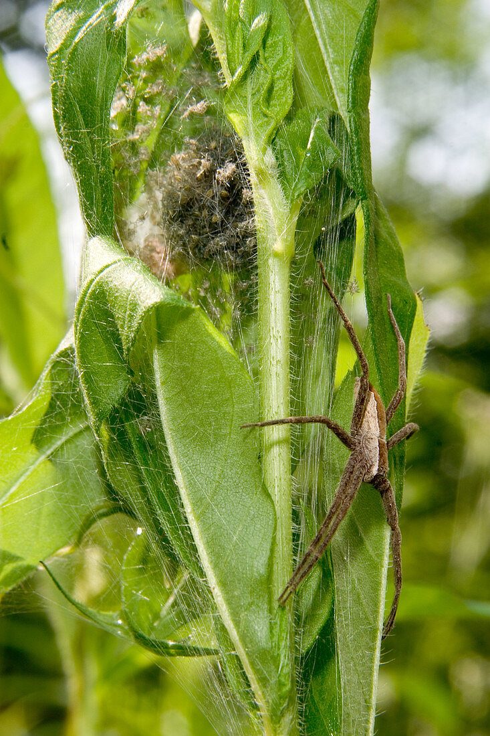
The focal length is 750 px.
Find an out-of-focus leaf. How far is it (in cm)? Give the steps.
Pixel: (127, 630)
Edge pixels: (42, 564), (211, 654)
Size in pixels = sqrt((211 - 42)**2 + (654 - 564)**2) = 191 px
Real size ~ 2.1 cm
Depth = focal length * real size / size in pixels = 750 * 2.1 / 191 = 8.2 cm
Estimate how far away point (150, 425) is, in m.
0.08
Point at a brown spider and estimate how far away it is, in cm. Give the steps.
Pixel: (359, 457)
Edge pixels: (382, 637), (388, 296)
Size in pixels = sqrt((388 - 382)**2 + (637 - 296)**2) = 341 px
Real size ~ 3.9 cm
Depth = focal length * real size / size in pixels = 750 * 3.9 / 341 = 8.6 cm
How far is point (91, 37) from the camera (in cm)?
7.9
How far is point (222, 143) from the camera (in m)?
0.09
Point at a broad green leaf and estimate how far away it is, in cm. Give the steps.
Pixel: (192, 439)
Edge pixels: (108, 243), (281, 707)
Size in pixels = sqrt((281 - 108)**2 + (707 - 243)**2) = 495 px
Real size ~ 5.0 cm
Depth = focal length * real size / size in pixels = 750 * 5.0 / 495 = 7.6 cm
